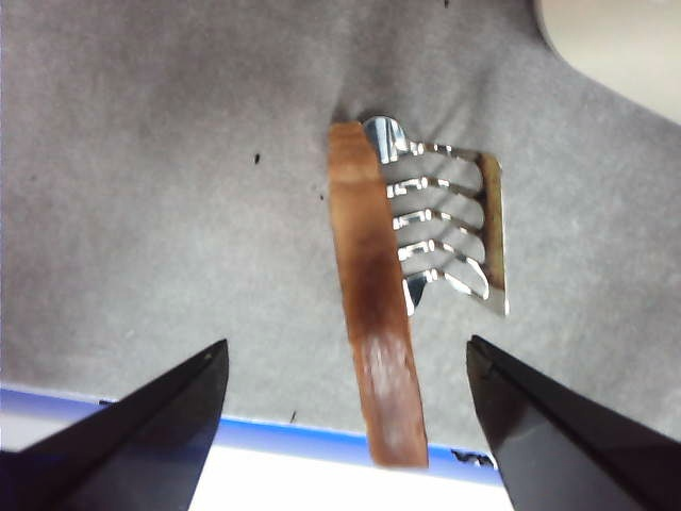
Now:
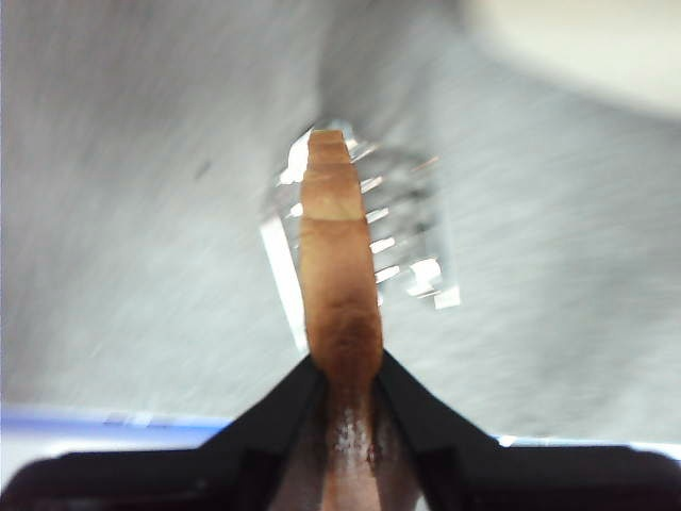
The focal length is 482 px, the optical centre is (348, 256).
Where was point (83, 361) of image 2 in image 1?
[115, 345]
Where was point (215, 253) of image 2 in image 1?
[261, 244]
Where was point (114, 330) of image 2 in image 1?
[150, 315]
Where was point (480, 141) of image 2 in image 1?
[540, 150]
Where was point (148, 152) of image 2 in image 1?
[206, 134]
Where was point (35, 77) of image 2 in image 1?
[100, 45]
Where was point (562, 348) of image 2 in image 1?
[599, 372]
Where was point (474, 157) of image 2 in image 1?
[532, 166]
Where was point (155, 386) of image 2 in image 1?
hidden
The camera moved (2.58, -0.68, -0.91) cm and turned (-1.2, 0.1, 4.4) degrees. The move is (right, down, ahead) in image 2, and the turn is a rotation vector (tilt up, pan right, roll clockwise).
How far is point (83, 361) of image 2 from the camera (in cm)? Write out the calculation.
Same point in image 1: (115, 345)
Lens distortion: small
With the camera's turn undone = (115, 345) rotated by (1.2, -0.1, -4.4) degrees = (122, 352)
Shift in x = 122 - 83 = 39 px
Pixels from centre = 122 - 348 = -226 px
Depth = (focal length * move right - pixels from centre * move ahead) / shift = (482 * 2.58 - (-226) * (-0.91)) / 39 = (1243.56 - 205.66) / 39 = 1037.9 / 39 = 26.6 cm
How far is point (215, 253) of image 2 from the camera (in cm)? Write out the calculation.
Same point in image 1: (261, 244)
Lens distortion: small
With the camera's turn undone = (261, 244) rotated by (1.2, -0.1, -4.4) degrees = (259, 241)
Shift in x = 259 - 215 = 44 px
Pixels from centre = 259 - 348 = -89 px
Depth = (focal length * move right - pixels from centre * move ahead) / shift = (482 * 2.58 - (-89) * (-0.91)) / 44 = (1243.56 - 80.99) / 44 = 1162.57 / 44 = 26.4 cm
